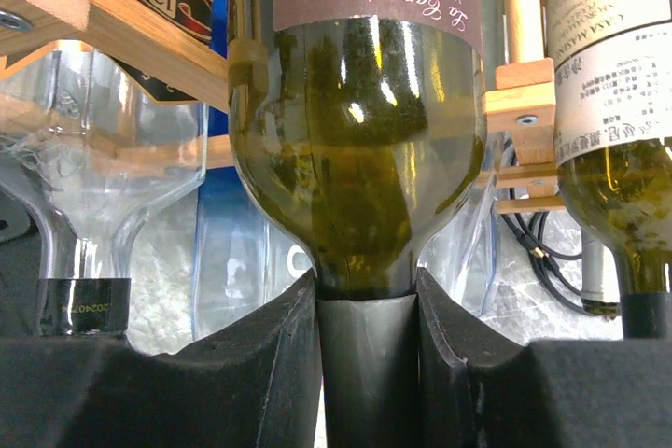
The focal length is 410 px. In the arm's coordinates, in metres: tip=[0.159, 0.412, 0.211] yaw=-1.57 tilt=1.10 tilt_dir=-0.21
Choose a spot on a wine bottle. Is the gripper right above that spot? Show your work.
Wine bottle: at (652, 133)
Where the gripper would land: (371, 272)
Offset right in the image ≈ 0.096 m
Offset up in the image ≈ 0.052 m
Image right, in the arm's axes = (cos(yaw), sin(yaw)) = (cos(-1.57), sin(-1.57)) = (0.001, -1.000)
Image up, in the arm's axes = (-sin(yaw), cos(yaw)) = (1.000, 0.001)
Move = offset right × image right + offset up × image up = 0.096 × (0.001, -1.000) + 0.052 × (1.000, 0.001) = (0.052, -0.096) m
Target = tip + move = (0.159, 0.412) + (0.052, -0.096) = (0.211, 0.316) m
Length of the move = √(0.052² + (-0.096)²) = 0.109 m
Lined up (within 0.02 m)? 0.109 ≥ 0.02, so no
